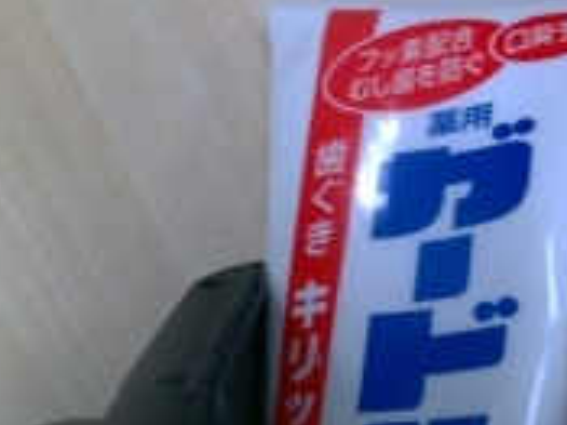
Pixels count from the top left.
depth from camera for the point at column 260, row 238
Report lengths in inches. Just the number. 4.6
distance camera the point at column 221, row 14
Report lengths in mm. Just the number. 124
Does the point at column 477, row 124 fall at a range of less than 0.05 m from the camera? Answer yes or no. No
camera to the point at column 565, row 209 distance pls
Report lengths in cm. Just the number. 7.4
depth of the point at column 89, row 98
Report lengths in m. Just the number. 0.126
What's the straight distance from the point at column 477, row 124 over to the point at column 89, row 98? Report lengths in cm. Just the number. 6.8
